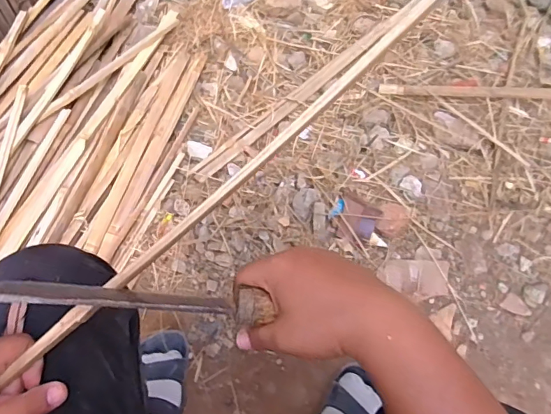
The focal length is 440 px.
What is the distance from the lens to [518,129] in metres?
0.981

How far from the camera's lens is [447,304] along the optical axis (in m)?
0.847

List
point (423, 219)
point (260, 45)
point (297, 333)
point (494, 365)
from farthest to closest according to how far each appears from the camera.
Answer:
point (260, 45) → point (423, 219) → point (494, 365) → point (297, 333)

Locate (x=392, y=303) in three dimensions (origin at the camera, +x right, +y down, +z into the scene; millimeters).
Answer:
(79, 64, 326)

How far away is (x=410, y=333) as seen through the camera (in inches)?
12.44

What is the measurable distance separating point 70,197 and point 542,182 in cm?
93.5

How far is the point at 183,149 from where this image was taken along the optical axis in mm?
944

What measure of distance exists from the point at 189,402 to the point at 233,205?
35.1 centimetres

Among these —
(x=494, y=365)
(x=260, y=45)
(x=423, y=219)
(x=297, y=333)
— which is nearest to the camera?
(x=297, y=333)

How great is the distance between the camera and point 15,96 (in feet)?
2.947

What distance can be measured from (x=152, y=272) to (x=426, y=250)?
1.716 ft

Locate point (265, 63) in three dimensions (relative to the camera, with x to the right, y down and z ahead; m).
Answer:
(-0.028, -0.350, 1.042)

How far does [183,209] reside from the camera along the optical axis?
89.7cm

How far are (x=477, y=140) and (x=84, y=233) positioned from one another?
82.1cm

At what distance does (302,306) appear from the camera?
352mm

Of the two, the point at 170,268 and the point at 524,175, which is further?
the point at 524,175

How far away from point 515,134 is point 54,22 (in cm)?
107.9

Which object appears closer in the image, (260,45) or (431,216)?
(431,216)

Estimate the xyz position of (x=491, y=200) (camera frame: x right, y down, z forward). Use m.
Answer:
(0.418, -0.020, 0.923)

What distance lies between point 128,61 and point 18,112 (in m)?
0.266

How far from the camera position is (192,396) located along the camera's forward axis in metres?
0.792

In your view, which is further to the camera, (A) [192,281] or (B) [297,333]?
(A) [192,281]

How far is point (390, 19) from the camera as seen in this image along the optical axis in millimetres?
1059
